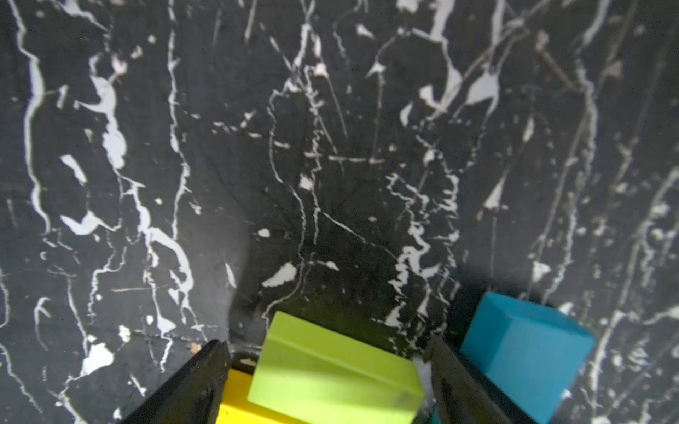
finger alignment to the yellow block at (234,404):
0.04 metres to the left, 0.02 metres down
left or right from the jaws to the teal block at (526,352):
right
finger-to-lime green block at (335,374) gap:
0.01 metres
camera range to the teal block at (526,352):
0.07 metres
